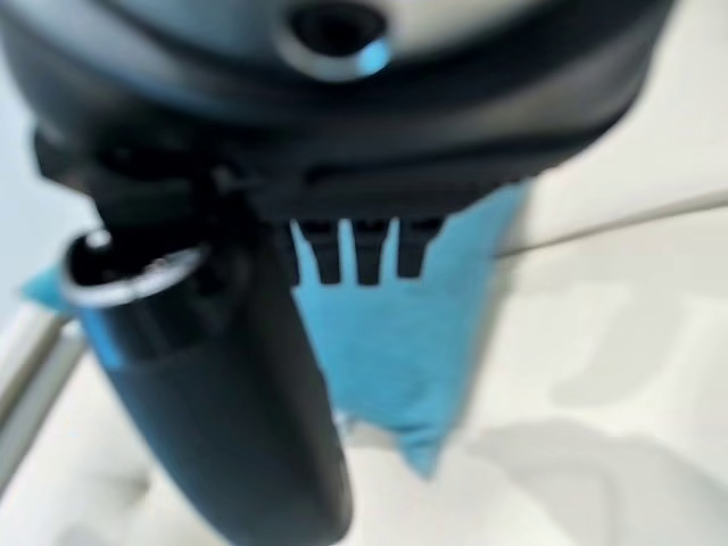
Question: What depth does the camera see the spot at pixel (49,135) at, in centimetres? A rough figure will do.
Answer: 5 centimetres from the camera.

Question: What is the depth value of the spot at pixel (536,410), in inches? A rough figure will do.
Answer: 11 inches, roughly.

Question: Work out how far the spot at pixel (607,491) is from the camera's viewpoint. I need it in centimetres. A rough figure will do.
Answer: It's about 24 centimetres away.

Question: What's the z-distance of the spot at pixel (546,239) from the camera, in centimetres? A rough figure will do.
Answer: Approximately 38 centimetres.

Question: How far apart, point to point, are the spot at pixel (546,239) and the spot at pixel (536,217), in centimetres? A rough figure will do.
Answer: Just about 3 centimetres.

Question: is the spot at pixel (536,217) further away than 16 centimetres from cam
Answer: yes

